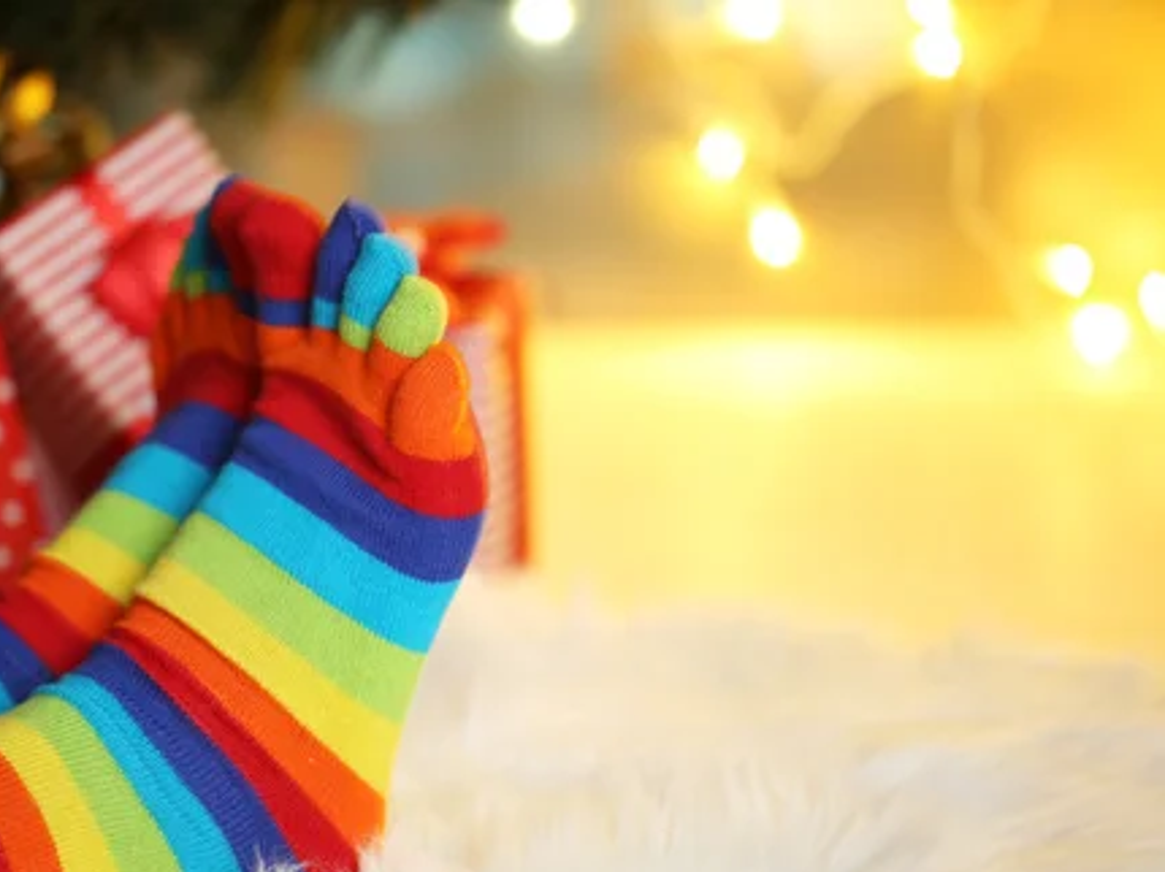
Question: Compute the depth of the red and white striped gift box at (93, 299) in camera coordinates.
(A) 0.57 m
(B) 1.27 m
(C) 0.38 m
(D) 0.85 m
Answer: B

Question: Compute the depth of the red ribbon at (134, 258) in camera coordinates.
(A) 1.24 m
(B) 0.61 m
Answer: A

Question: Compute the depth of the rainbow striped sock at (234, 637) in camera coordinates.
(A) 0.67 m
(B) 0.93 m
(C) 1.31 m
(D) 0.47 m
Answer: B

